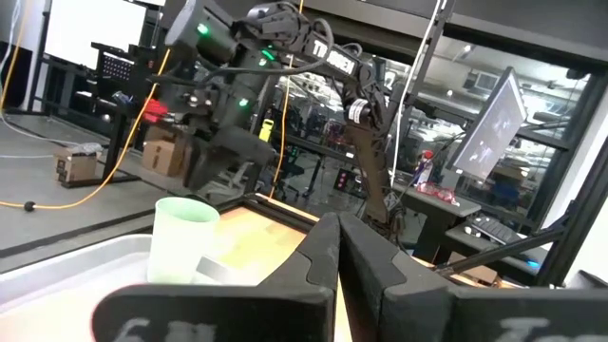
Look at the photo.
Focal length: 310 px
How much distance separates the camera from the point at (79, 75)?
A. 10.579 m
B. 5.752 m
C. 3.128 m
C. 3.128 m
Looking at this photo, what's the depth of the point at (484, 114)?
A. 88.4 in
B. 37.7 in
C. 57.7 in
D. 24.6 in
B. 37.7 in
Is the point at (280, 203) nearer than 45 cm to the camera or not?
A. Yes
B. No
B. No
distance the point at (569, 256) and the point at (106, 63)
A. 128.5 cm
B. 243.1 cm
B. 243.1 cm
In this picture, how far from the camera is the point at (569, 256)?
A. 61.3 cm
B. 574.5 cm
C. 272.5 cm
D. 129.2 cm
A. 61.3 cm
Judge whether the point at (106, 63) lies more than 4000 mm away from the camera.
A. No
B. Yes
A. No
